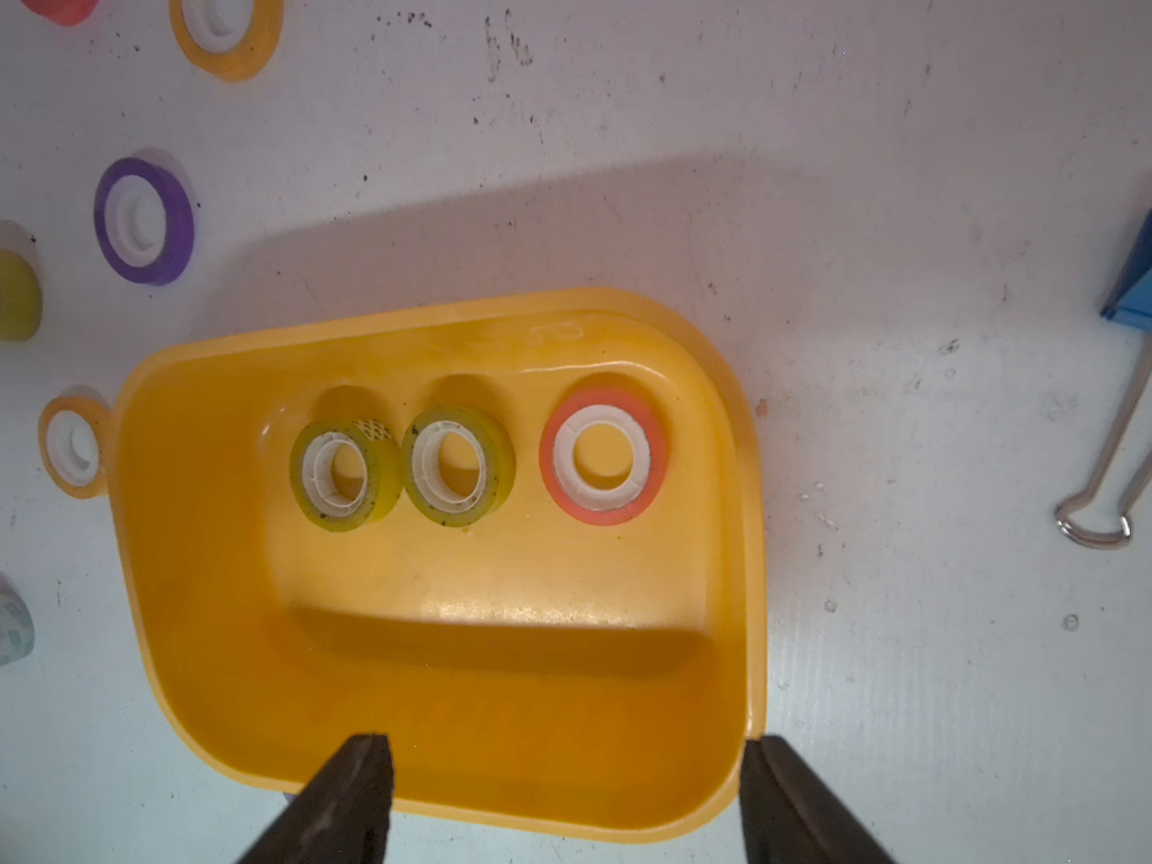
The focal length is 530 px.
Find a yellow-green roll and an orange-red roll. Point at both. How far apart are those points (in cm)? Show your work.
Yellow-green roll: pixel (379, 487), depth ≈ 23.1 cm
Orange-red roll: pixel (603, 514), depth ≈ 21.6 cm
Difference across the image ≈ 9.8 cm
Depth difference = 23.1 − 21.6 = 1.5 cm
Distance = √(difference across the image² + depth difference²) = √(9.8² + 1.5²) = 9.9 cm
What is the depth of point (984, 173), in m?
0.175
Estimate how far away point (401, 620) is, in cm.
25.7
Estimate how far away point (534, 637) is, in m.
0.240
